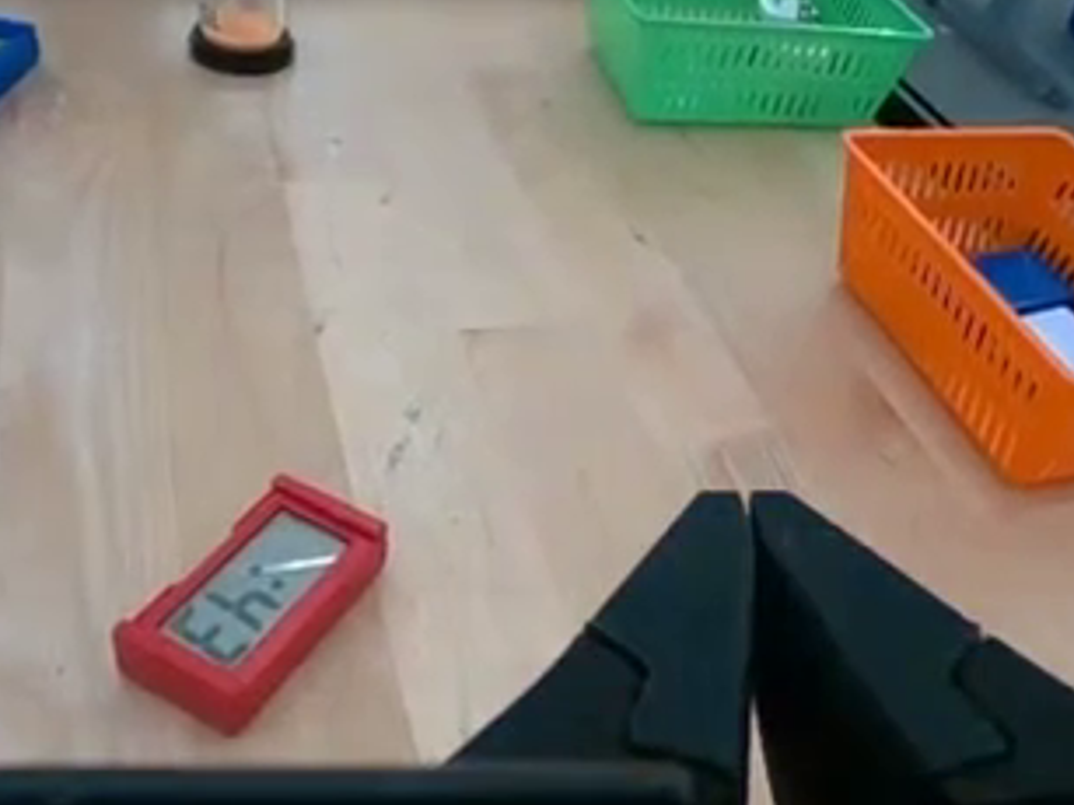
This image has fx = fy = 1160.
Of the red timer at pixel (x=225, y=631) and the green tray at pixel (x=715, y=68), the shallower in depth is the red timer.
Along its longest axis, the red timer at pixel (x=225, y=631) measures 6.2 cm.
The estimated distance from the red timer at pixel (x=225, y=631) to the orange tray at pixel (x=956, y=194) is 32.3 cm.
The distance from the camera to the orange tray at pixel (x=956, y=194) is 46.4 cm.
